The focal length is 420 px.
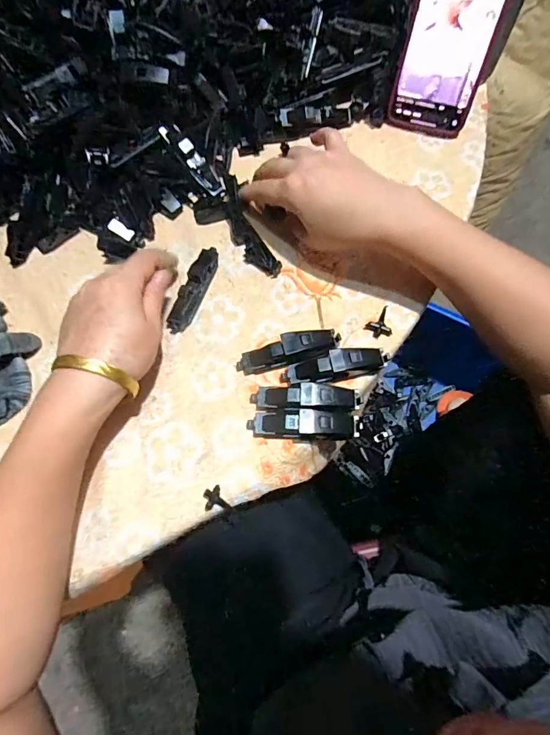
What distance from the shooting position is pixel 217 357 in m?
0.340

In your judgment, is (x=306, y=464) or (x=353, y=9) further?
(x=353, y=9)

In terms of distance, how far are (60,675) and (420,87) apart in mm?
1220

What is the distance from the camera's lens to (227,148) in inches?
15.92

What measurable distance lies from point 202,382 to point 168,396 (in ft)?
0.095

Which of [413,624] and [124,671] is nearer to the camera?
[413,624]

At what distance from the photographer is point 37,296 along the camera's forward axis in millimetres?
364

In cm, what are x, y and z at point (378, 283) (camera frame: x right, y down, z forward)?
(9.0, -7.4, 35.3)

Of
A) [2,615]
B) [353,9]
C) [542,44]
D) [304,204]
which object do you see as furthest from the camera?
[542,44]

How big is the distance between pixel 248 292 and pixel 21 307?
197 millimetres

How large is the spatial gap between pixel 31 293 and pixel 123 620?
891mm

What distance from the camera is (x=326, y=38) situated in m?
0.380

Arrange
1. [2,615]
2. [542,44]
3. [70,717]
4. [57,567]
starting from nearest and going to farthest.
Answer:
[2,615] < [57,567] < [542,44] < [70,717]

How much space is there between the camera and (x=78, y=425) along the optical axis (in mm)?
260

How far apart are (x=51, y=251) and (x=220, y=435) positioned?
239mm

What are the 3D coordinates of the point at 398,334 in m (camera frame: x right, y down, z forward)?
(0.101, -0.028, 0.335)

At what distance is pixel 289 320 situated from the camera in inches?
13.55

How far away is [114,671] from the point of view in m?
0.941

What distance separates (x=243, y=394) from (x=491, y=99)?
781mm

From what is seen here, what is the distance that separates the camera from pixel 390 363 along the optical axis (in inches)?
43.14

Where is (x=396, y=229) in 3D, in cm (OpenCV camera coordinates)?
(8.8, -10.0, 29.2)

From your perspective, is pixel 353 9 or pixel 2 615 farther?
pixel 353 9

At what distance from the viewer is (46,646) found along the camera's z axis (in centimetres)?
26.0
